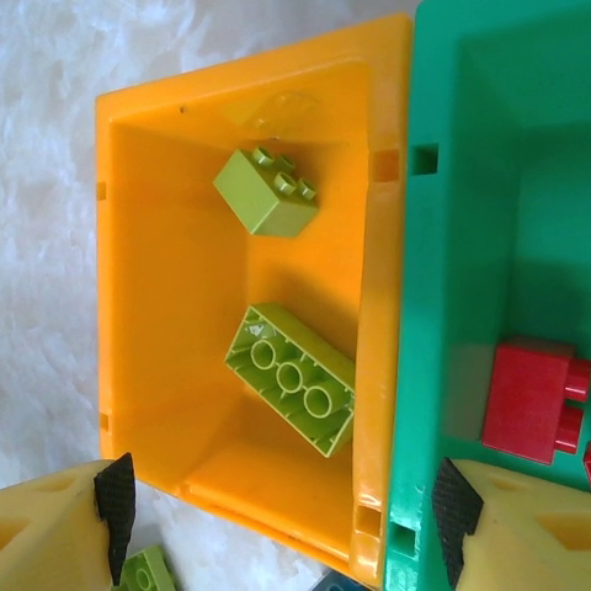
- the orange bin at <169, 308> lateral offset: 0.046 meters left
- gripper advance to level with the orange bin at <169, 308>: 0.113 meters
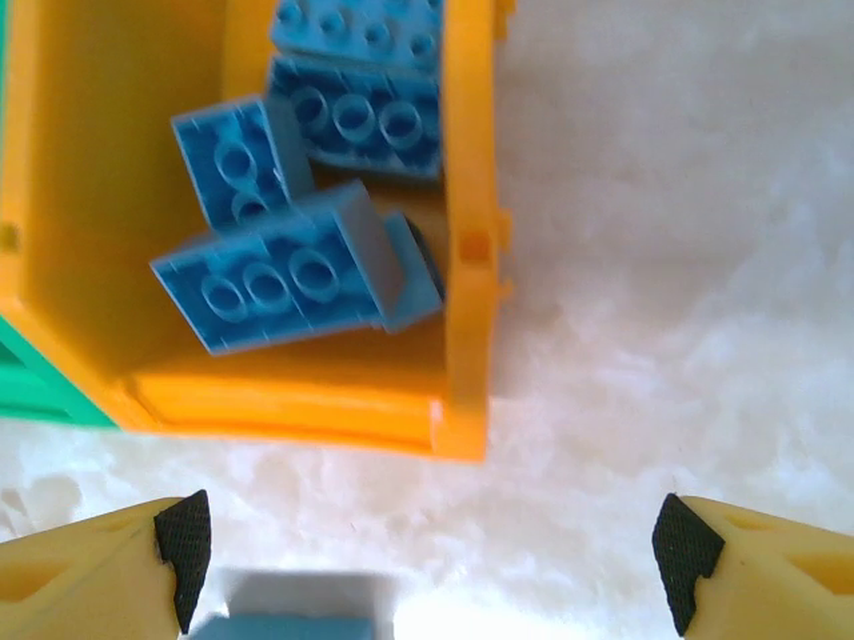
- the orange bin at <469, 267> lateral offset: 0.008 meters right
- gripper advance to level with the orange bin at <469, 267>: 0.035 meters
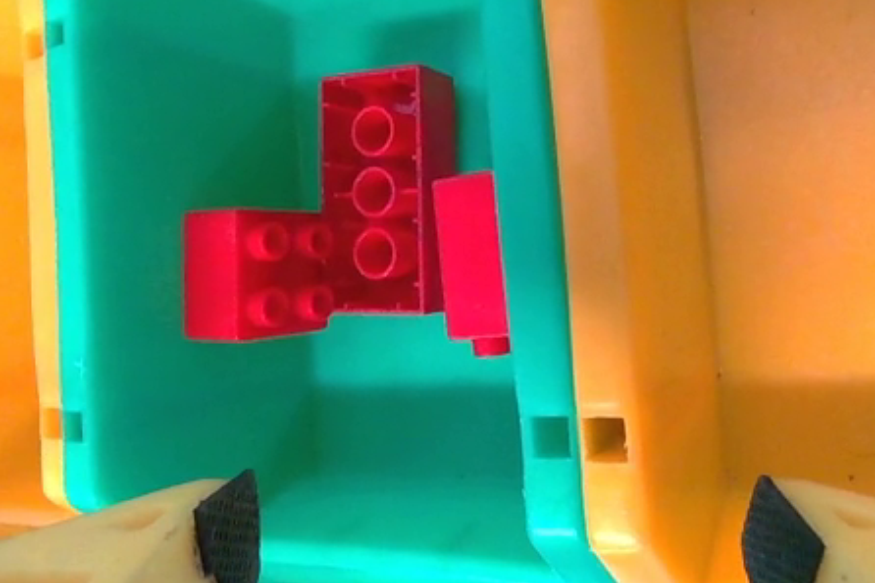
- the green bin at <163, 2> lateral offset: 0.085 meters left
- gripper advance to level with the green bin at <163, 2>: 0.134 meters
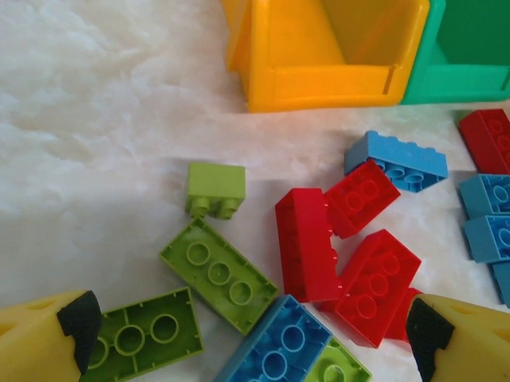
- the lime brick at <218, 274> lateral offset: 0.019 meters left
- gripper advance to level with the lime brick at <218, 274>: 0.069 meters
